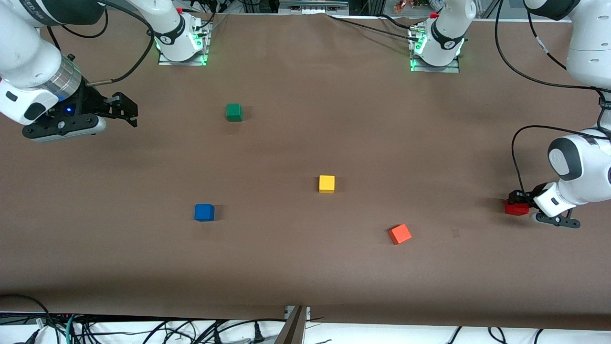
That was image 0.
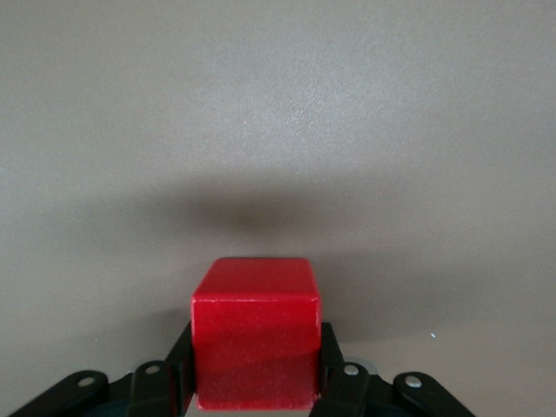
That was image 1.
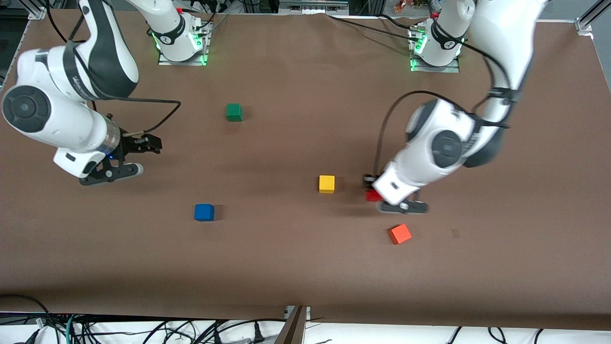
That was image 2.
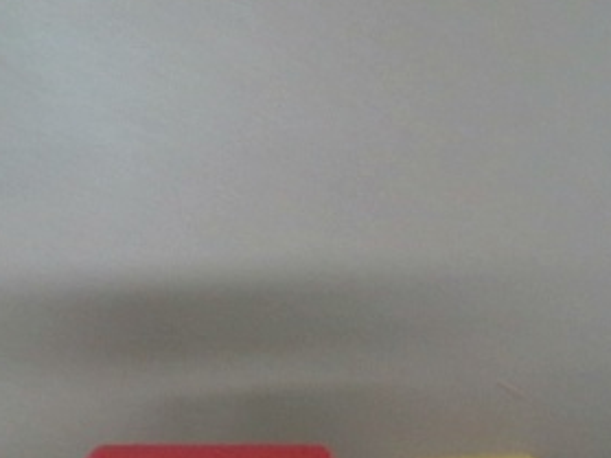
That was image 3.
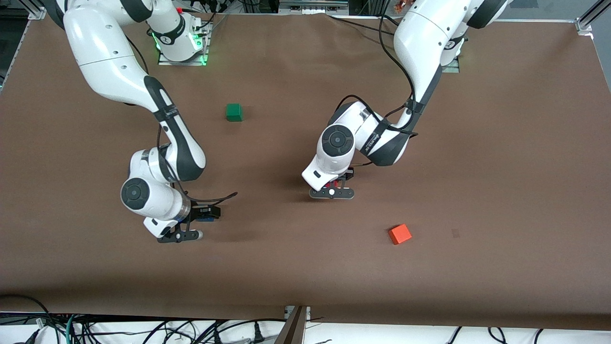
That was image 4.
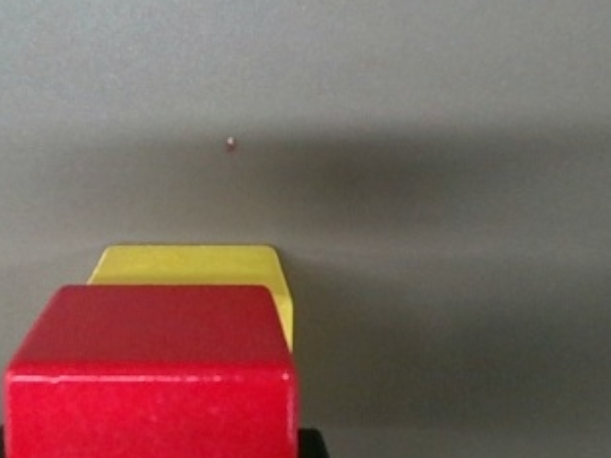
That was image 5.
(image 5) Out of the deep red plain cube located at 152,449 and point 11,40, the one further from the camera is point 11,40.
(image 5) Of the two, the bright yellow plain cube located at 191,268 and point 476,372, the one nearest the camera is the bright yellow plain cube located at 191,268.
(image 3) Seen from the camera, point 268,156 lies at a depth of 30.9 centimeters.
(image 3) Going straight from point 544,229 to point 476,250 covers 2.9 centimeters.
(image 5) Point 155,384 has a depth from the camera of 12.7 centimeters.
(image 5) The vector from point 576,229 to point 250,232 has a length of 9.2 centimeters.
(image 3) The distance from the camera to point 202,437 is 30.9 centimeters.
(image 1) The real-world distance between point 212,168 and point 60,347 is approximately 11.7 centimeters.
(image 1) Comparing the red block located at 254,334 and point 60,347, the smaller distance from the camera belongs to the red block located at 254,334.
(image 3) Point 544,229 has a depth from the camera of 33.4 centimeters.
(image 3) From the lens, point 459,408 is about 33.0 centimeters away.
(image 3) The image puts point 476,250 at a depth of 32.8 centimeters.
